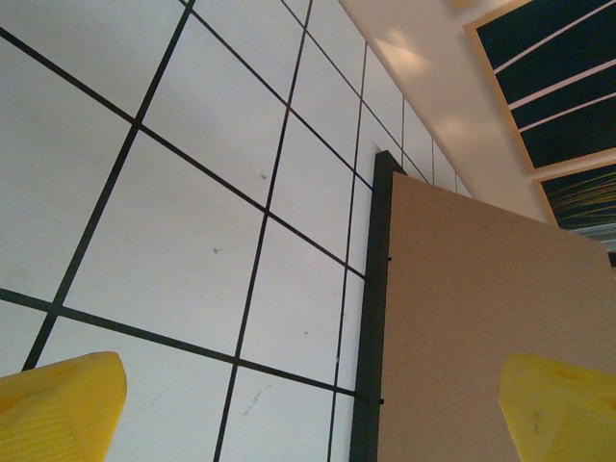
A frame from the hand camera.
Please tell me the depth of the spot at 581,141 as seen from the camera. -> 22.5 inches or so.
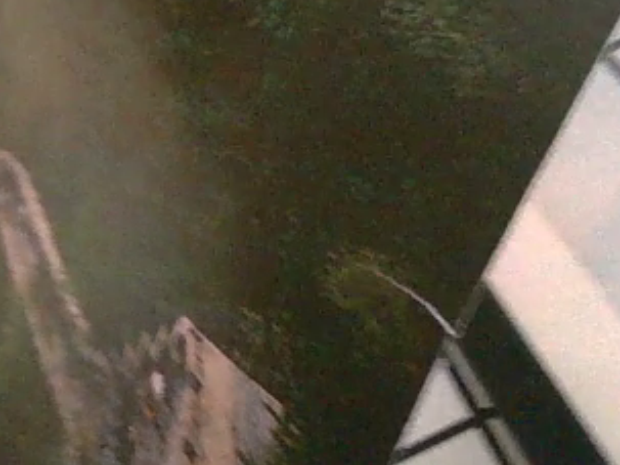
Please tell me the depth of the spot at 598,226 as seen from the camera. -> 9.9 inches or so.
